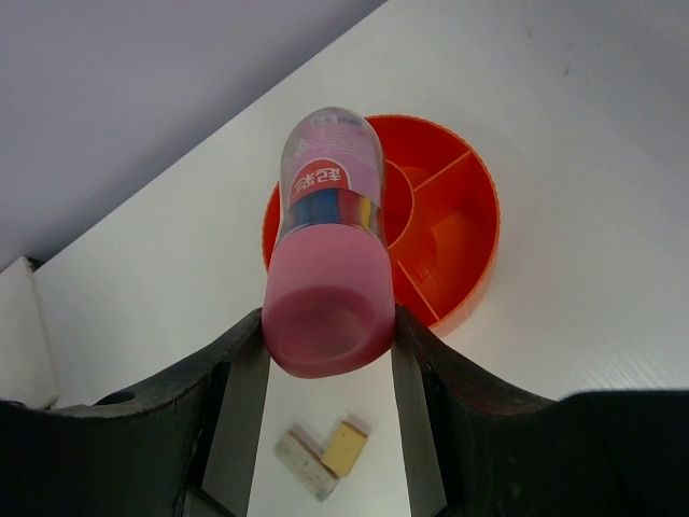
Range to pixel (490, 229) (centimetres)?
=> Approximately 23.9 centimetres.
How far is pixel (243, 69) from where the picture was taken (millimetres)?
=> About 426 millimetres.
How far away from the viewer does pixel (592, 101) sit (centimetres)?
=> I'd say 32.8 centimetres.
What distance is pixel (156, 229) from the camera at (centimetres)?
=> 43.7 centimetres, roughly.
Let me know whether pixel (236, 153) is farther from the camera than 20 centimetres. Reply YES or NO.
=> YES.
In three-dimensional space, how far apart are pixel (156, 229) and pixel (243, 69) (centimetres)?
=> Somewhere around 18.6 centimetres.
